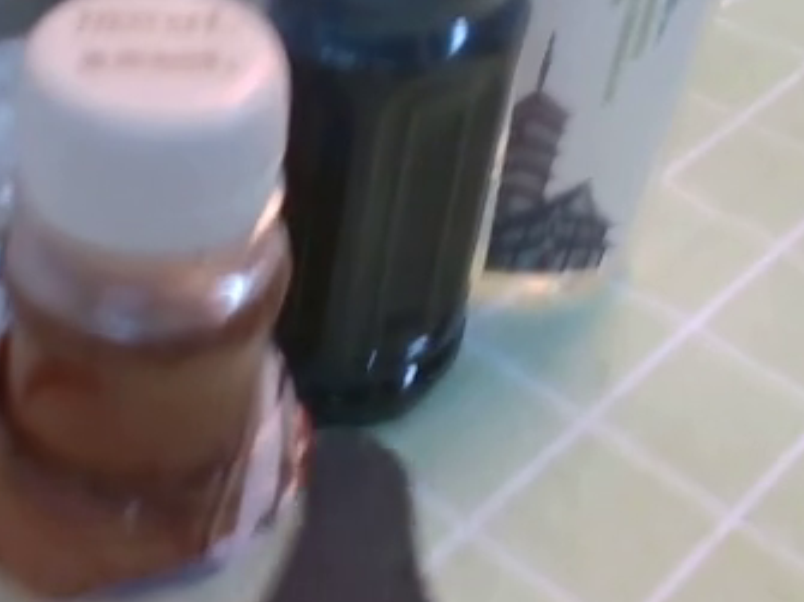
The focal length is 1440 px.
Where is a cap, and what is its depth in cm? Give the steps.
Pixel: (150, 116)
Edges: (18, 118), (286, 118)
Apparent span = 286 - 18 = 268 px
True span ≈ 3.1 cm
Depth = focal length * true span / apparent span = 1440 * 3.1 / 268 = 16.7 cm
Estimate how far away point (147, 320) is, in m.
0.171
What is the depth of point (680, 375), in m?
0.369
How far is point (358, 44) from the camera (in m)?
0.280
